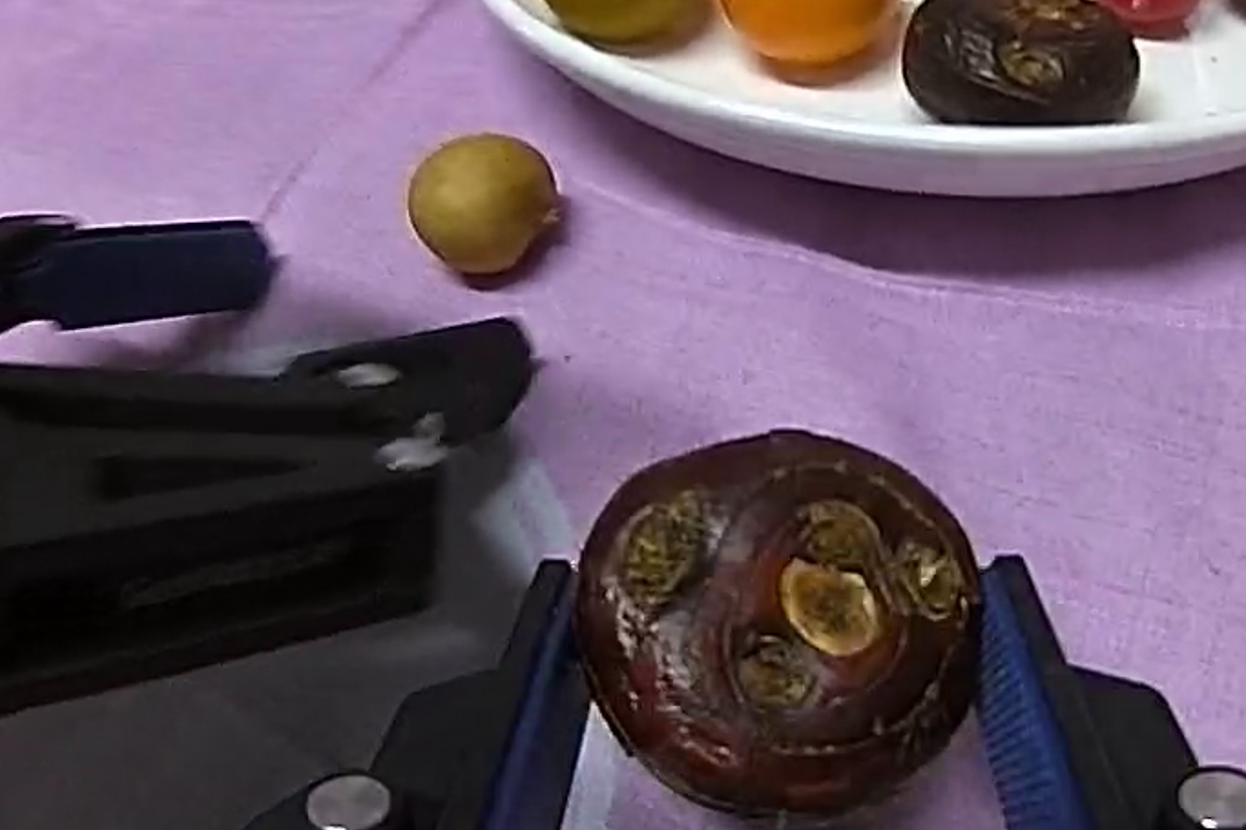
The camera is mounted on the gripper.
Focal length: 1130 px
If this image were mirrored left-to-right, would the small yellow-green fruit at x=484, y=205 then be to the left or right of the dark brown fruit at x=779, y=619? -> Right
If the two objects were actually the same size, which would look bigger in the image, the dark brown fruit at x=779, y=619 or the small yellow-green fruit at x=484, y=205? -> The dark brown fruit
Keeping the small yellow-green fruit at x=484, y=205 visible while masking the dark brown fruit at x=779, y=619, from which side of the image should a card slide in: right or left? -> Right
Would the dark brown fruit at x=779, y=619 need a longer hook than the small yellow-green fruit at x=484, y=205 to pull it in to the camera? -> No
